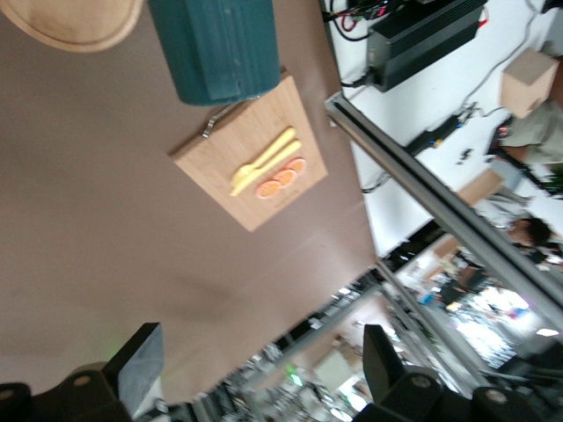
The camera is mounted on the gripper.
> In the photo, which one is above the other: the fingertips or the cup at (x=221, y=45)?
The cup at (x=221, y=45).
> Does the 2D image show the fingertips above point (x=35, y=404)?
Yes.
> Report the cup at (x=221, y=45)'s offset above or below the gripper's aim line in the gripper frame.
Up 154 millimetres.
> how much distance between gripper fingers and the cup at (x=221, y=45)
Roughly 161 millimetres.
